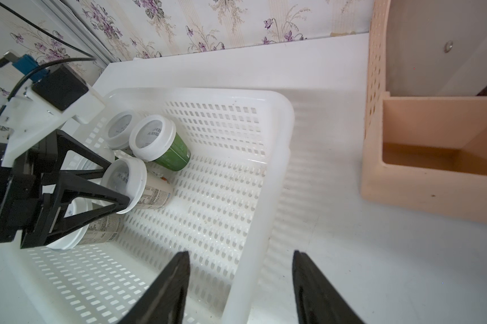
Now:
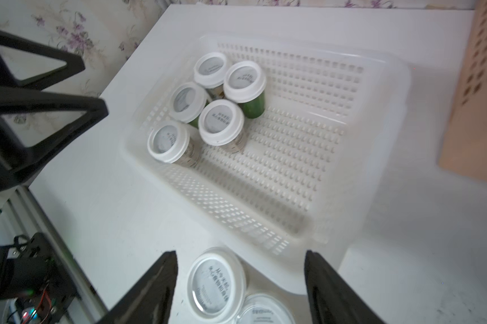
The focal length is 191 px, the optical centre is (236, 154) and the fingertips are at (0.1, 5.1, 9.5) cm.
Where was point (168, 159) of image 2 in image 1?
[65, 245]
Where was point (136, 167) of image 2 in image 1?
[17, 272]
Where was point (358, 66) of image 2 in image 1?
[250, 107]
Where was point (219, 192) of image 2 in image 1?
[138, 271]
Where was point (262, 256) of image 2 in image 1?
out of view
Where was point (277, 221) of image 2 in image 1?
[202, 297]
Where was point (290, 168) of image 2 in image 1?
[215, 224]
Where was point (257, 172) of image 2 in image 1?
[181, 235]
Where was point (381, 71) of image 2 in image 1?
[270, 109]
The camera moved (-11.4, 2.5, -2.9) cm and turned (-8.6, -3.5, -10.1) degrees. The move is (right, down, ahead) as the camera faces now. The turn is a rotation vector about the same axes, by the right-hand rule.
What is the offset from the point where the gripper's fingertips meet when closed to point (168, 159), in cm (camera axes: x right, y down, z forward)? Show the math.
Match in image 1: (65, 245)
Lens distortion: small
With the camera's turn undone = (65, 245) rotated by (8.6, 3.5, 10.1) degrees = (82, 182)
Disparity in x = 82 - 168 = -86 px
Pixels from centre = 82 - 236 = -154 px
Depth = (focal length · move right - pixels from centre · move ahead) / disparity = (191 · (-11.4) - (-154) · (-2.9)) / (-86) = (-2177.4 - 446.6) / (-86) = -2624 / (-86) = 30.5 cm
Right of the camera = (x - centre x) · depth / focal length = (168 - 236) · 30.5 / 191 = -10.9 cm
Down from the camera = (y - centre y) · depth / focal length = (159 - 154) · 30.5 / 191 = 0.8 cm
Offset = (right, down, depth) - fingertips = (-10.9, 0.8, 30.5) - (0.1, 5.1, 9.5) = (-11.0, -4.3, 21.0) cm
Between the fingers? no
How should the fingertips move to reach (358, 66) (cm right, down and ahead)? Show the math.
Match in image 1: (250, 107)
Lens distortion: small
With the camera's turn undone = (250, 107) rotated by (8.6, 3.5, 10.1) degrees = (274, 79)
Disparity in x = 274 - 358 = -84 px
Pixels from centre = 274 - 236 = 38 px
Depth = (focal length · move right - pixels from centre · move ahead) / disparity = (191 · (-11.4) - 38 · (-2.9)) / (-84) = (-2177.4 - (-110.2)) / (-84) = -2067.2 / (-84) = 24.6 cm
Right of the camera ≈ 15.8 cm
Down from the camera ≈ -10.5 cm
Offset = (right, down, depth) - fingertips = (15.8, -10.5, 24.6) - (0.1, 5.1, 9.5) = (15.7, -15.6, 15.1) cm
Between the fingers? no
